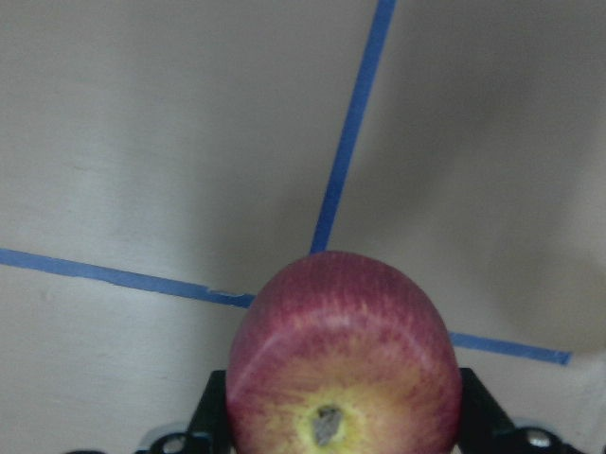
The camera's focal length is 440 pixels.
how far is the spot at pixel (x=519, y=171) from the spot at pixel (x=565, y=28) in real life 8.6 cm
Looking at this photo, is the spot at pixel (x=519, y=171) or the spot at pixel (x=470, y=405) farther from where the picture was taken? The spot at pixel (x=519, y=171)
Depth-wise, the spot at pixel (x=190, y=426) or the spot at pixel (x=126, y=50): which comes first? The spot at pixel (x=190, y=426)
the spot at pixel (x=440, y=339) vs the spot at pixel (x=316, y=145), which is further away The spot at pixel (x=316, y=145)
Find the distance between the spot at pixel (x=565, y=28) and the camera. 25.6 cm
Give an estimate of the distance between the spot at pixel (x=126, y=50) and the spot at pixel (x=440, y=339). 21.8 cm
